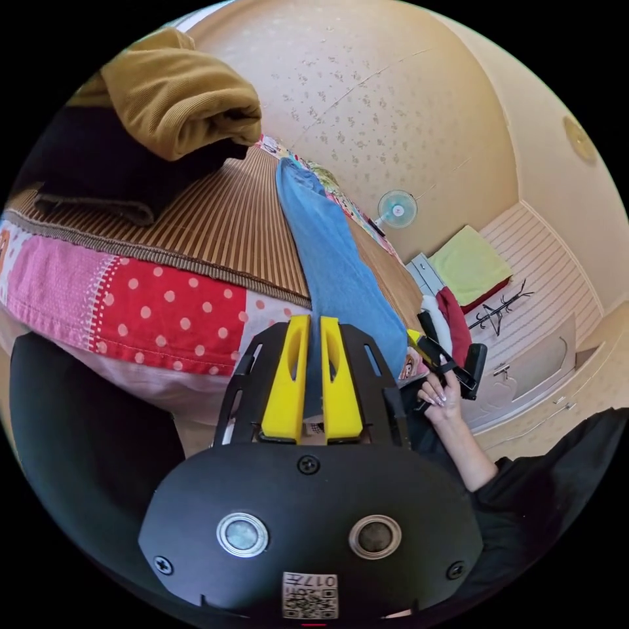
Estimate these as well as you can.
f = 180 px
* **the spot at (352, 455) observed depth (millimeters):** 48
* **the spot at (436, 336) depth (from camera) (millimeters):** 767
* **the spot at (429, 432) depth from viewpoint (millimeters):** 349
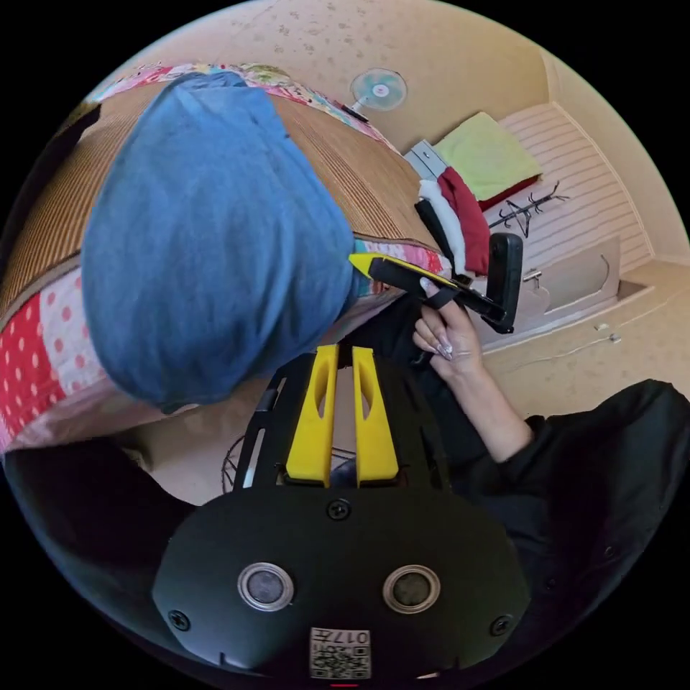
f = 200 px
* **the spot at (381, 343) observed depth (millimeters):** 427
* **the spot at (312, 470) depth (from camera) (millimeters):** 61
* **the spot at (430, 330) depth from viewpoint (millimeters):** 241
